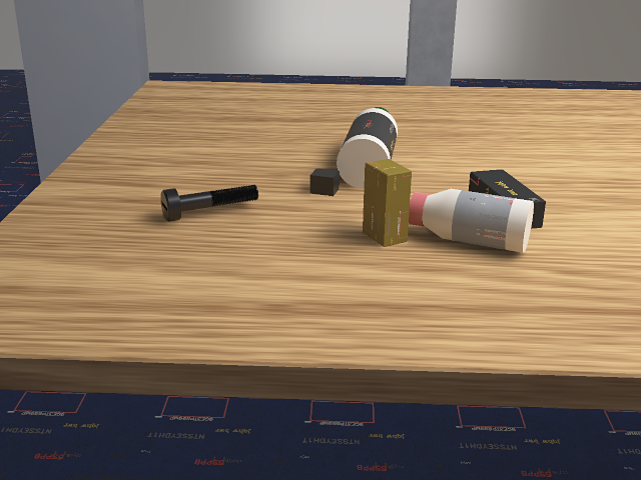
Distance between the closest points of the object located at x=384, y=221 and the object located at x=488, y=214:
0.6 cm
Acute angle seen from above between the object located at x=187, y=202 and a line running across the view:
25 deg
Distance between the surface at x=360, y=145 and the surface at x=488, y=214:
18.5 cm
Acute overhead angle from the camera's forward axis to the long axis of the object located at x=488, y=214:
67 deg
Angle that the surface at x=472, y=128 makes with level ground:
0 deg
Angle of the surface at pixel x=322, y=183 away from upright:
0 deg
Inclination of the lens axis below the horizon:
25 deg
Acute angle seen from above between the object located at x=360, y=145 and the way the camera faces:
9 deg
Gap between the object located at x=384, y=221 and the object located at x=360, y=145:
9.7 cm
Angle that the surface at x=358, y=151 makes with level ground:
90 deg
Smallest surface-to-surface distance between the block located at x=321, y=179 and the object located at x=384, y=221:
9.1 cm
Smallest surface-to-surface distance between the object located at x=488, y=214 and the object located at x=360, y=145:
9.2 cm
